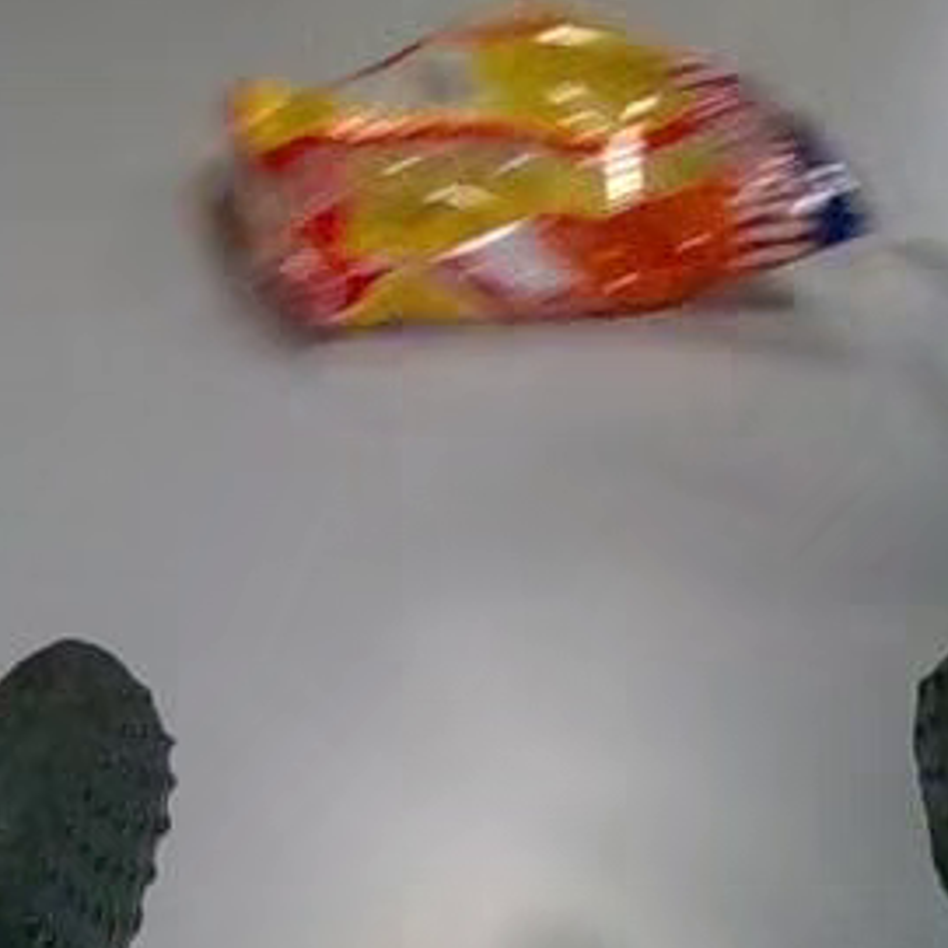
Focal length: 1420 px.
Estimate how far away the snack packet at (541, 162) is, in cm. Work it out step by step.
True size ≈ 12.4 cm
Edge pixels: (233, 182), (820, 144)
Size in pixels = sqrt((820 - 233)^2 + (182 - 144)^2) = 588 px
Distance from the camera = focal length * true size / size in pixels = 1420 * 12.4 / 588 = 29.9 cm
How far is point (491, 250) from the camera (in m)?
0.283
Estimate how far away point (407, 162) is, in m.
0.299
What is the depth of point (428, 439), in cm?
25.4
